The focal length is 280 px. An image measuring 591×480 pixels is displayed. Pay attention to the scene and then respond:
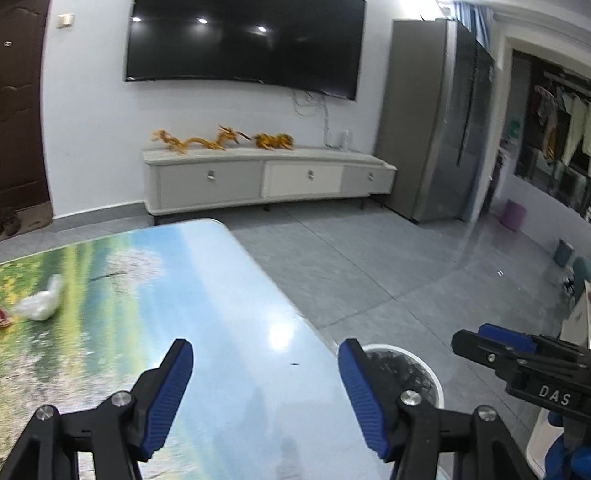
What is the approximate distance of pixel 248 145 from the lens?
5.359 ft

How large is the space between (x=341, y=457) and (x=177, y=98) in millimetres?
1672

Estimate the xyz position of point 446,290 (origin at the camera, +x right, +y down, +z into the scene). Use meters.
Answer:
(0.828, 0.248, 1.351)

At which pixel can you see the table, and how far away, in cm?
(224,327), 30.8 cm

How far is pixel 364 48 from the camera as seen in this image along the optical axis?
1.80m

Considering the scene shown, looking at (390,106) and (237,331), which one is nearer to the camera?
(237,331)

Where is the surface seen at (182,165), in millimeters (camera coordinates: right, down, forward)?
(-545, -376, 1267)

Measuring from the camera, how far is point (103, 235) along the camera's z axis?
4.212 ft

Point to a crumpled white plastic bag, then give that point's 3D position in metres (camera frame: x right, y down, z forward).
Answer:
(39,302), at (-0.314, 0.068, 0.233)

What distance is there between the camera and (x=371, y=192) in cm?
212.5

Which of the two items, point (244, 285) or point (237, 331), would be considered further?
point (244, 285)

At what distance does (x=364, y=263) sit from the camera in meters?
1.44

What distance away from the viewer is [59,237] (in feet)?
3.90

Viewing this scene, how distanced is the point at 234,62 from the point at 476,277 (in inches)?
77.27

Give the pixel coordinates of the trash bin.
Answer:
[407,372]

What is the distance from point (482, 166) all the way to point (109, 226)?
3.17 m

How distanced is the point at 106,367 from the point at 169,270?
0.18 metres

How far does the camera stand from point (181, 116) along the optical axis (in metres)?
1.41

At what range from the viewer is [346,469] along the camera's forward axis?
178mm
